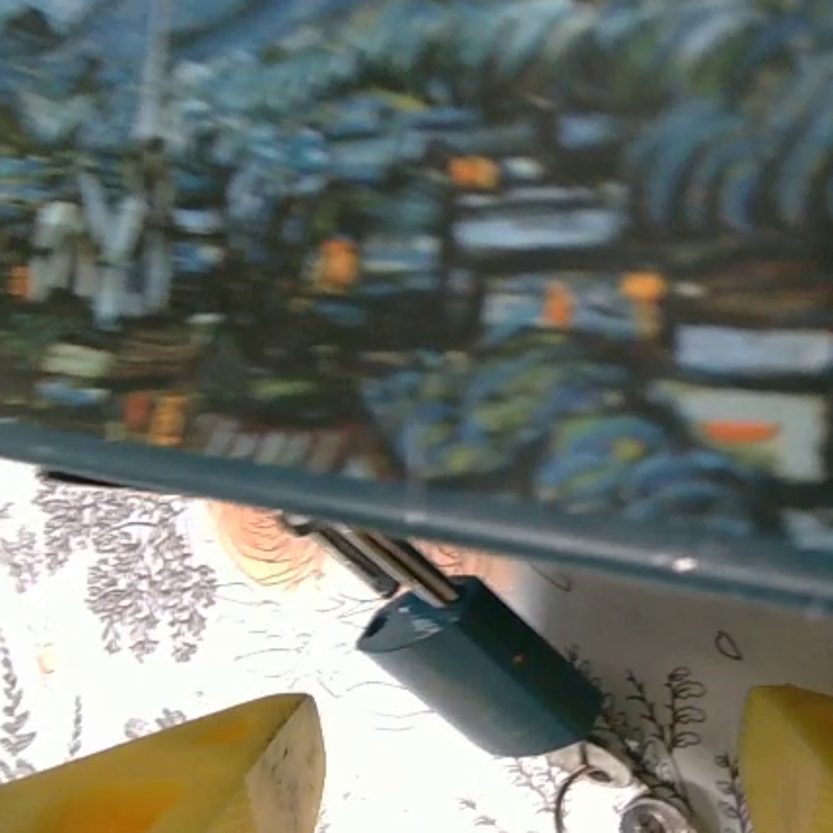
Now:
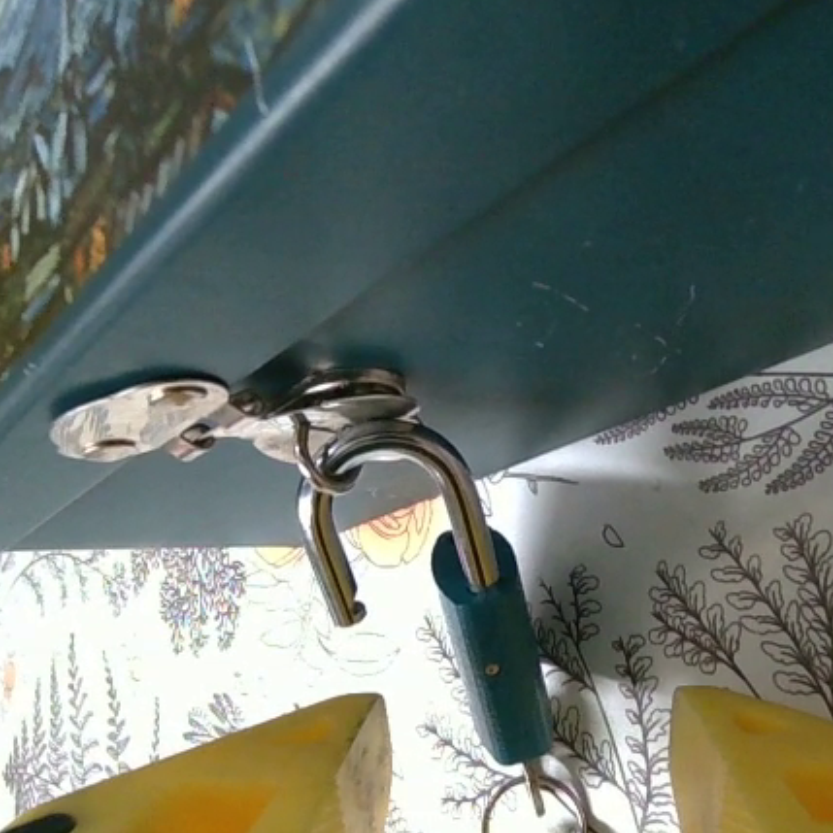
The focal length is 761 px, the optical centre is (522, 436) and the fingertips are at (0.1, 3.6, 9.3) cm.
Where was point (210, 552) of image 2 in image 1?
[165, 547]
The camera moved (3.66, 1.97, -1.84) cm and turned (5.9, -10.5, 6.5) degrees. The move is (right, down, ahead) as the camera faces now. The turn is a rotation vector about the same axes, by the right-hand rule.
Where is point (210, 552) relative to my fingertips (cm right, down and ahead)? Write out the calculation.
Match in image 1: (165, 547)
Lens distortion: small
Corrected for the turn = (165, 547) rotated by (-5.9, 10.5, -6.5) degrees = (335, 650)
Parallax in x = 335 − 210 = 125 px
Pixels from centre = 335 − 522 = -187 px
Depth = (focal length × move right − pixels from centre × move ahead) / parallax = (761 × 3.66 − (-187) × (-1.84)) / 125 = (2785.26 − 344.08) / 125 = 2441.18 / 125 = 19.5 cm
Right of the camera = (x − centre x) × depth / focal length = (210 − 522) × 19.5 / 761 = -8.0 cm
Down from the camera = (y − centre y) × depth / focal length = (552 − 436) × 19.5 / 761 = 3.0 cm
From the fingertips = (right, down, depth) − fingertips = (-8.0, 3.0, 19.5) − (0.1, 3.6, 9.3) = (-8.1, -0.6, 10.2) cm
Between the fingers? no
